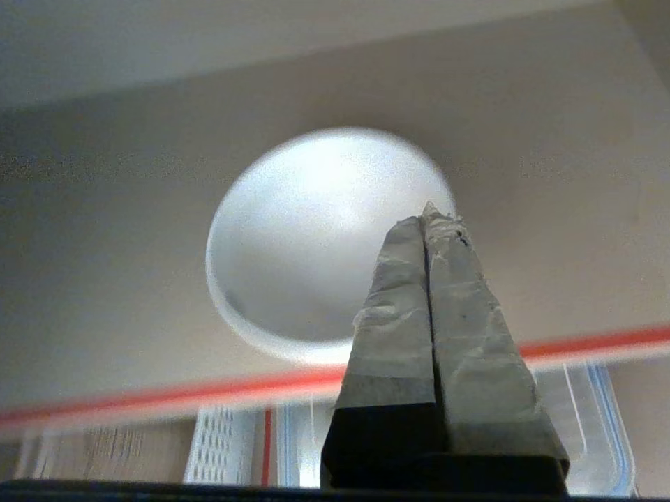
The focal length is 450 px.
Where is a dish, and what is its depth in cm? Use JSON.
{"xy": [307, 230], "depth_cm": 25.9}
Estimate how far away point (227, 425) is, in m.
0.533
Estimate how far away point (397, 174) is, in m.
0.244
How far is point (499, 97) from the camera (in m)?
0.328
